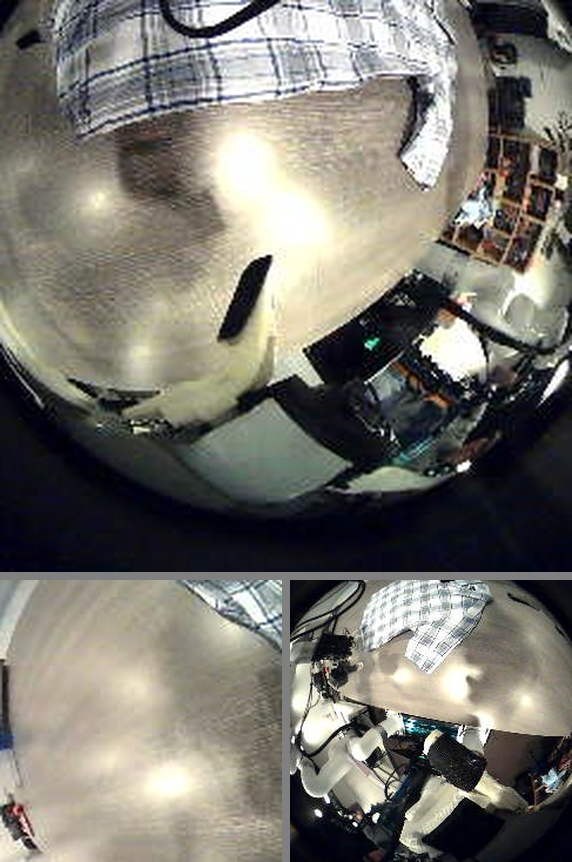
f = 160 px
Which of these two is further from the camera: the spot at column 33, row 807, the spot at column 62, row 698? Answer: The spot at column 33, row 807.
depth check: the table at column 178, row 751 beyond the spot at column 131, row 852? Write 1 for yes and 0 for no. Answer: 0
Where along the depth axis is the spot at column 129, row 722, counting from the camera in meters? Answer: 0.163 metres.
The spot at column 120, row 719 closer than the spot at column 253, row 786? Write 1 for yes and 0 for no. Answer: 0
What's the range from the camera to the spot at column 154, row 722 in meters? Answer: 0.144 metres.
